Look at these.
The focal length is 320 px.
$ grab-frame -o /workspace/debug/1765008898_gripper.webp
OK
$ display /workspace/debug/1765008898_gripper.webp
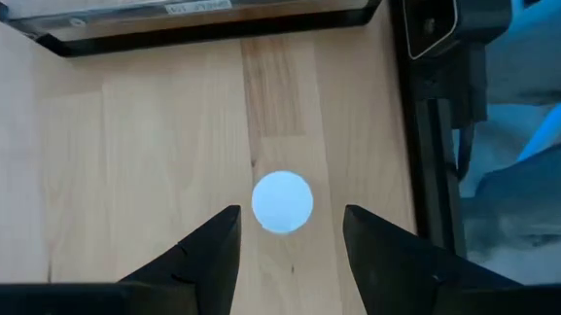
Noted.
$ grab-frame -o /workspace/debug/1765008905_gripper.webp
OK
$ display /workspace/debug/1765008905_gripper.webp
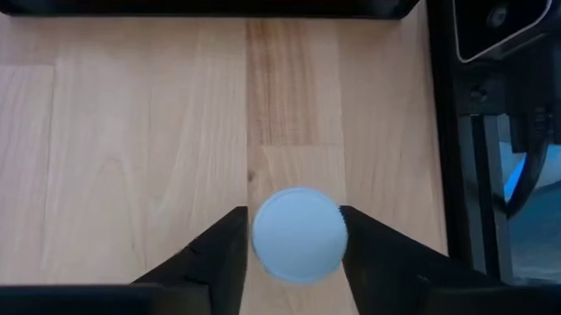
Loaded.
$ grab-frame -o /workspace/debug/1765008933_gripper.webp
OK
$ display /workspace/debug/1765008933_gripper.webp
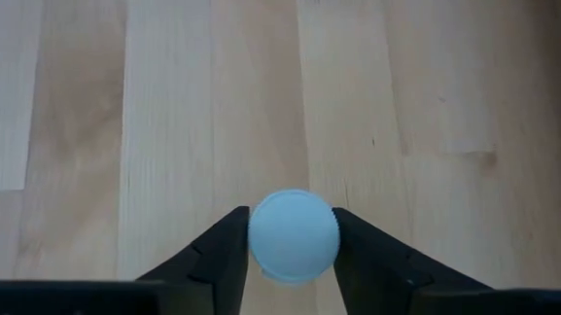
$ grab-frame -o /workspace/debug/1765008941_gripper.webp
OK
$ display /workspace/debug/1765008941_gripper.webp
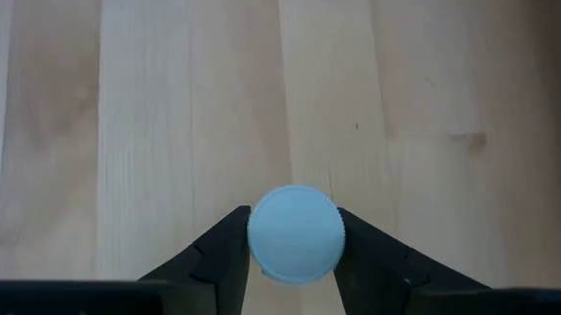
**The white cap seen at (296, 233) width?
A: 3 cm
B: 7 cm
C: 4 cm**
A: 3 cm

